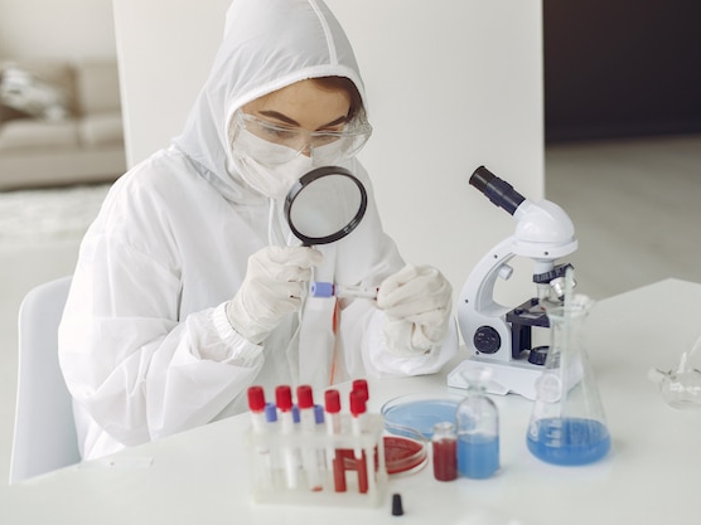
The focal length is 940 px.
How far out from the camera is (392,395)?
153cm

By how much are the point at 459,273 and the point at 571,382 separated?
1.99 metres

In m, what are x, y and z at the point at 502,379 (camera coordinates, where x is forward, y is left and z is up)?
(1.51, -0.24, -0.19)

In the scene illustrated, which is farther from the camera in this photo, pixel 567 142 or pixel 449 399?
pixel 567 142

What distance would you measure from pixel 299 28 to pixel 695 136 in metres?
6.79

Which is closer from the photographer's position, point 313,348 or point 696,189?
point 313,348

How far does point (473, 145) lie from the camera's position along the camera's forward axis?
10.3 ft

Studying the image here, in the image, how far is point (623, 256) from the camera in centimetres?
471

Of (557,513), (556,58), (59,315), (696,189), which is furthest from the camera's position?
(556,58)

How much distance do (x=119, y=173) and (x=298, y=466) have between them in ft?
21.6

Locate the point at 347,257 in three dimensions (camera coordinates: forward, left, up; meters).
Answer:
(1.88, 0.01, 0.01)

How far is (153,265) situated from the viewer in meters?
1.65

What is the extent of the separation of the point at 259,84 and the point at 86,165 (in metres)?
6.13

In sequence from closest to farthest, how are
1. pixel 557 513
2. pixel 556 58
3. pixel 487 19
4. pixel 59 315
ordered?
1. pixel 557 513
2. pixel 59 315
3. pixel 487 19
4. pixel 556 58

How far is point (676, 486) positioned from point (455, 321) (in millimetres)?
573

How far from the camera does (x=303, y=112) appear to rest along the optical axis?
1.63 metres

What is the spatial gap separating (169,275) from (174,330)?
118 millimetres

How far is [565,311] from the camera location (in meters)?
1.24

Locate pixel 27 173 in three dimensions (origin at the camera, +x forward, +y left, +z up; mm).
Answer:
(7274, 2492, 690)

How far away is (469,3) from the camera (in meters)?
3.02

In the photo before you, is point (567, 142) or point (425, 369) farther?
point (567, 142)

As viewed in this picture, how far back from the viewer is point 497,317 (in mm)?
1558

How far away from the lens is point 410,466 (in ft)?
4.09
